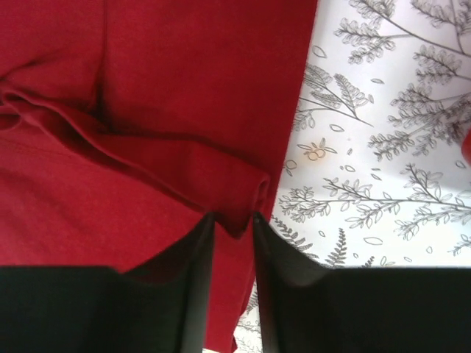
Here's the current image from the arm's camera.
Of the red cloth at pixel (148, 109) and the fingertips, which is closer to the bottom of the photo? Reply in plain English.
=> The fingertips are closer to the bottom edge than the red cloth at pixel (148, 109).
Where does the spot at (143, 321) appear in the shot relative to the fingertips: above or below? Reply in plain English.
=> In the shot, the spot at (143, 321) is below the fingertips.
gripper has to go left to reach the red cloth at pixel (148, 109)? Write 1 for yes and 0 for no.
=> 1
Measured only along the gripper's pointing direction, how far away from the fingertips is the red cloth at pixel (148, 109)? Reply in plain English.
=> Only counting the approach direction, the red cloth at pixel (148, 109) is forward of the fingertip plane by 41 mm.
